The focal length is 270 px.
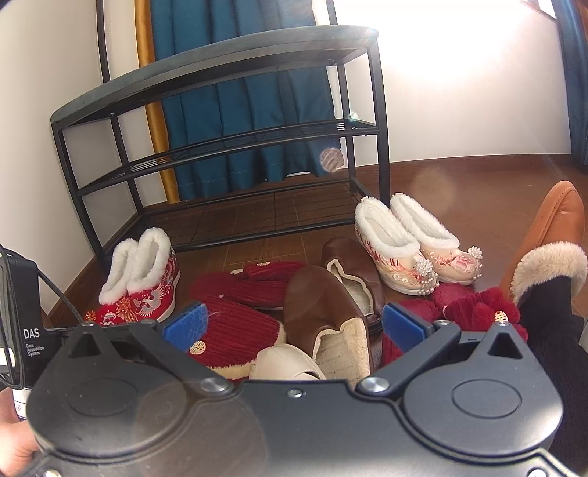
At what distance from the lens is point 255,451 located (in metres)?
0.036

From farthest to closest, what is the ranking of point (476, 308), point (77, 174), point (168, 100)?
point (168, 100)
point (77, 174)
point (476, 308)

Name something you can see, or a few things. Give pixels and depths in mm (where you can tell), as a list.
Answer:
- black metal shoe rack (220, 87): 730 mm
- orange fur-lined slipper (551, 241)
- cream slipper (283, 363): 287 mm

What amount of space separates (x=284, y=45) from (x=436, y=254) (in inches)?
19.18

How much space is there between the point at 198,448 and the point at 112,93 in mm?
644

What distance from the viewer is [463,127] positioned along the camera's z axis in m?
0.912

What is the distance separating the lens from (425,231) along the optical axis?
1.636 ft

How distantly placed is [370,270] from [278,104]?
23.11 inches

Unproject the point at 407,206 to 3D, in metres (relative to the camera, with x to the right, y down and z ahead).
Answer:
(0.234, -0.066, 0.534)

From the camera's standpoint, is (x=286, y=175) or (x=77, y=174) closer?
(x=77, y=174)

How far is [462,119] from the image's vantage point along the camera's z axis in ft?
2.933

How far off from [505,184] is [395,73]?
0.608 meters

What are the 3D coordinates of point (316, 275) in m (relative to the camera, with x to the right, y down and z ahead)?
(0.033, 0.056, 0.417)

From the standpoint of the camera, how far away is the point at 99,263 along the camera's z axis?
624mm

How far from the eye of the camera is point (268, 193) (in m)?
0.892

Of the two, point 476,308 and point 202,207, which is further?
point 202,207

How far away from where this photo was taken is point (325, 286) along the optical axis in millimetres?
393

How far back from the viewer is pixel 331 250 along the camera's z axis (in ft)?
1.737
